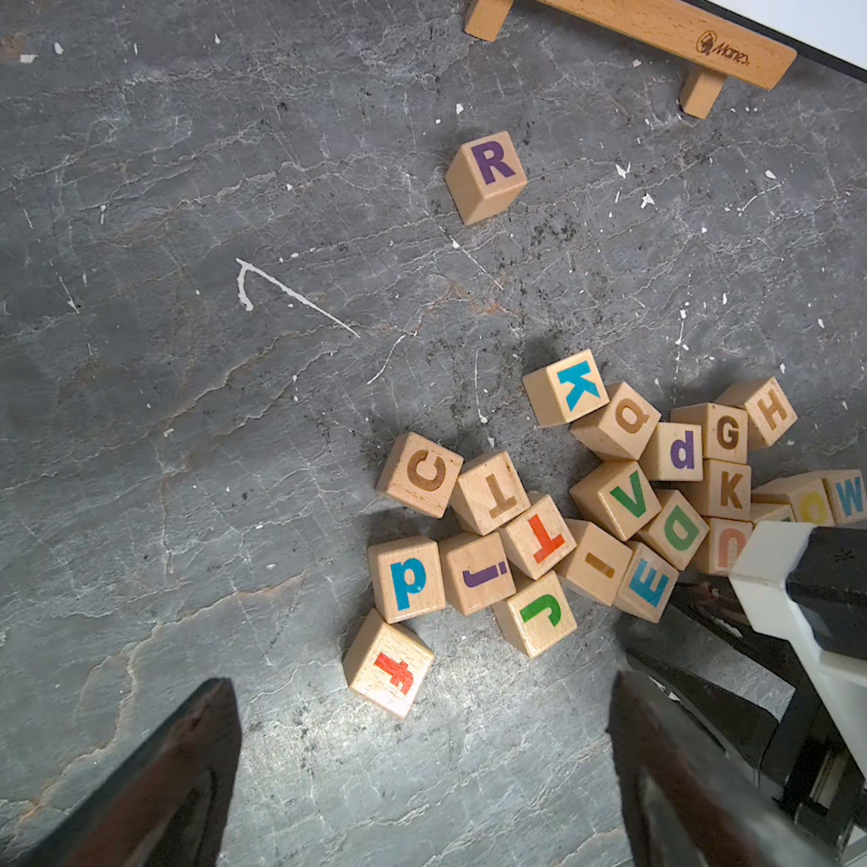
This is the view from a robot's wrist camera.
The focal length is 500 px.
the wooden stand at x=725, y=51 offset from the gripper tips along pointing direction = 28 cm.
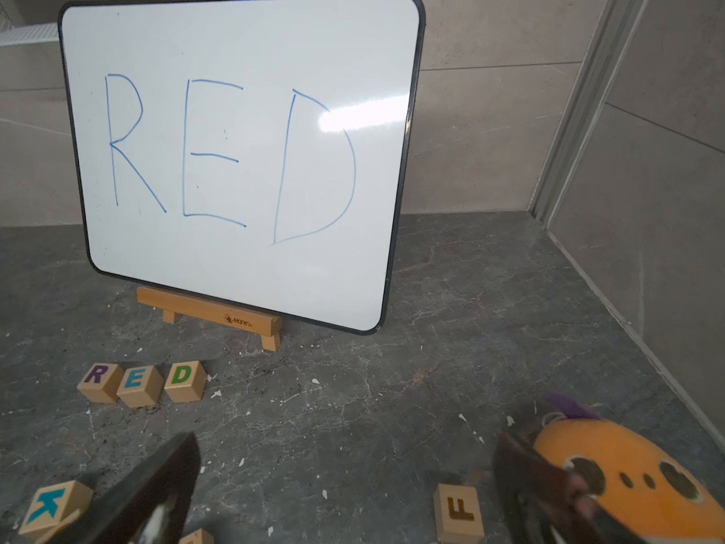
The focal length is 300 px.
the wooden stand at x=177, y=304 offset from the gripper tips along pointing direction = 25 cm.
